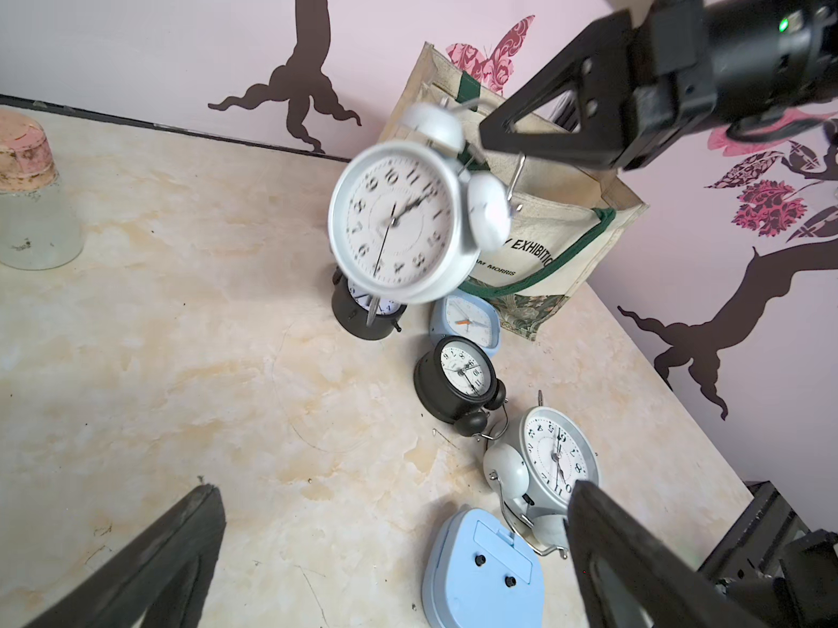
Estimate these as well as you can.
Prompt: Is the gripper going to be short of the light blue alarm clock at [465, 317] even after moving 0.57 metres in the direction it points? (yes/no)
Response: No.

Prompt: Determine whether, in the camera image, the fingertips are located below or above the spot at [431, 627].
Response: Above.

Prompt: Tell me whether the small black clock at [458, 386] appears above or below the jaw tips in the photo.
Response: Above.

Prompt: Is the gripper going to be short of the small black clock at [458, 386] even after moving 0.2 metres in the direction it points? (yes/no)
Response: Yes.

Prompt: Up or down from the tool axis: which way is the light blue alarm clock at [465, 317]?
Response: down

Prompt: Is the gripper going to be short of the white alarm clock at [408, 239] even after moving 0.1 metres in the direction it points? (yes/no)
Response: Yes.

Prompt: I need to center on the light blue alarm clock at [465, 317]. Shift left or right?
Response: right

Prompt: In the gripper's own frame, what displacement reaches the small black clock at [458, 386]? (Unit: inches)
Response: 3.0 to the right; 6.7 down; 10.1 forward

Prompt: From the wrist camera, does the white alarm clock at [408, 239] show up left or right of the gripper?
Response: right

